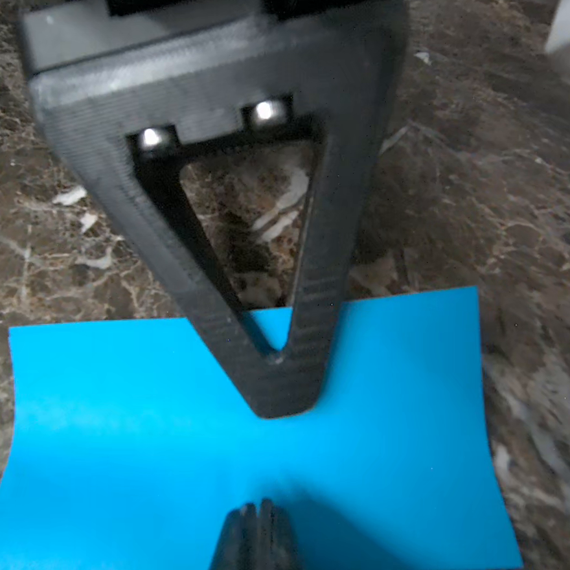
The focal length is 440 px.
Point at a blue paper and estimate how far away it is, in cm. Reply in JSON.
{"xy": [142, 449], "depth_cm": 10.3}
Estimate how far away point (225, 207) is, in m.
0.149
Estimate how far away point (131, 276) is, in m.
0.138
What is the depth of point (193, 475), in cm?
10.1
